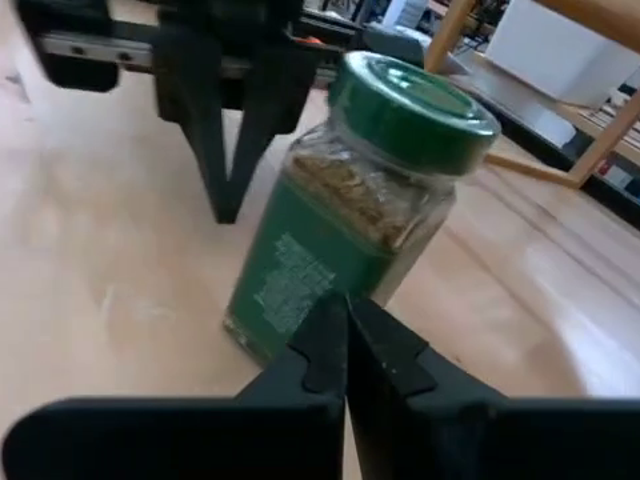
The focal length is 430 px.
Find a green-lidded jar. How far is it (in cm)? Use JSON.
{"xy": [362, 200], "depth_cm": 10.8}
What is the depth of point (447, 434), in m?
0.046
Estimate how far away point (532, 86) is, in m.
1.147
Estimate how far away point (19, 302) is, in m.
0.143
